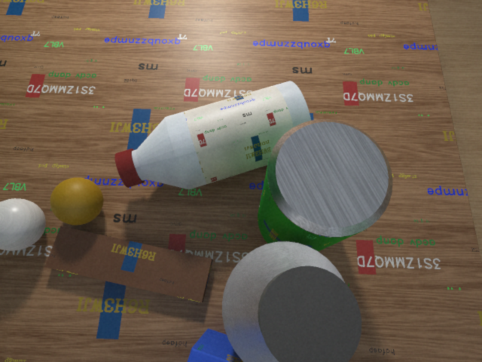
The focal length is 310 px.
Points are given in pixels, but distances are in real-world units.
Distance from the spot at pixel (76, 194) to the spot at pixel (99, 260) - 5.7 centimetres
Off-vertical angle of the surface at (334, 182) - 90 degrees
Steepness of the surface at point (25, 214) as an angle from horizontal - 52 degrees
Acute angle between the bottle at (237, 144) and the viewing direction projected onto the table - 73 degrees
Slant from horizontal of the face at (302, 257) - 64 degrees
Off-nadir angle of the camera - 19 degrees
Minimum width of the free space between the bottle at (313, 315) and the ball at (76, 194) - 12.7 centimetres
